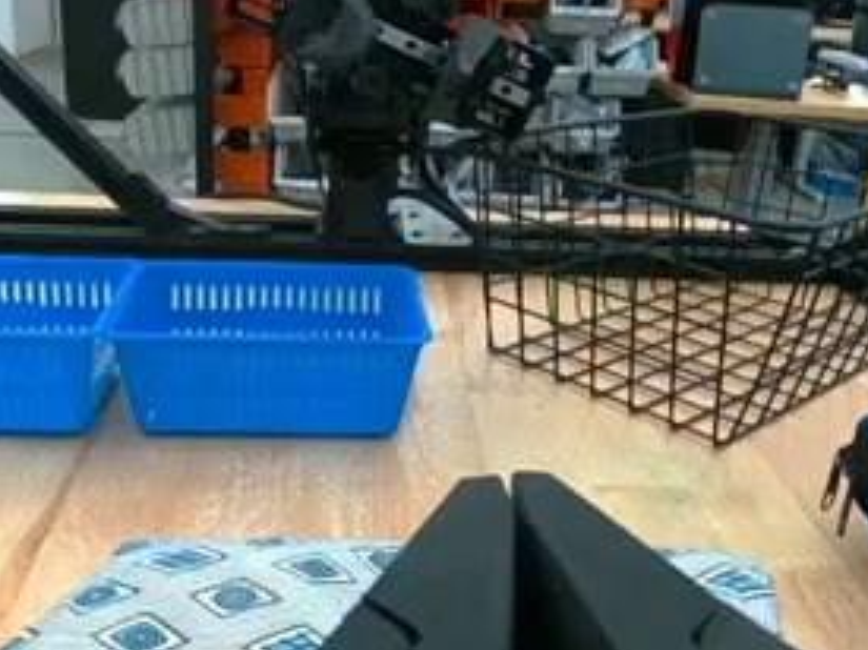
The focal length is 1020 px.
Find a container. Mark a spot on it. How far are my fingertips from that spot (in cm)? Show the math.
Where the fingertips would meet: at (503, 508), depth ~ 10.9 cm
Container: at (266, 348), depth ~ 47.1 cm
Ahead = object depth - fingertip depth = 47.1 - 10.9 = 36.2 cm
Right of the fingertips ~ -7.5 cm
Down from the fingertips ~ -1.3 cm
Total distance = sqrt(ahead**2 + right**2 + down**2) = sqrt(36.2**2 + (-7.5)**2 + (-1.3)**2) = 37.0 cm
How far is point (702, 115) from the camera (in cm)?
226.5
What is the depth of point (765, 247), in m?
0.779
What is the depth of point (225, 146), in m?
2.959
